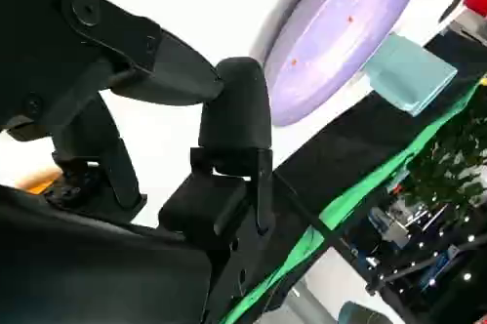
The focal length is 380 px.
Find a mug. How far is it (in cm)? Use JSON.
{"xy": [409, 71], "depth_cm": 47.9}
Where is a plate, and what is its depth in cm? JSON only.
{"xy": [344, 20], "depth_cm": 35.5}
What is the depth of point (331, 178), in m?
0.940
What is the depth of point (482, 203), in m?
4.260
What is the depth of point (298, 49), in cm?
33.3
